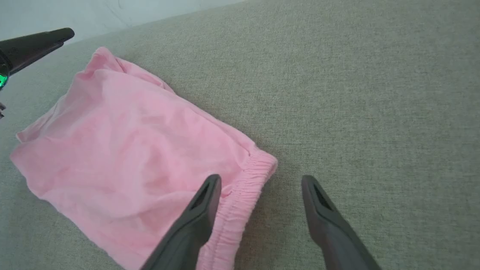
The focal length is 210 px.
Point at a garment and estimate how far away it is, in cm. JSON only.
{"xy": [116, 156], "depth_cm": 19.3}
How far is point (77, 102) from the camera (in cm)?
24.7
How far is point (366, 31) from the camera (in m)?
0.22
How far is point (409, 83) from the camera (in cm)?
17.7
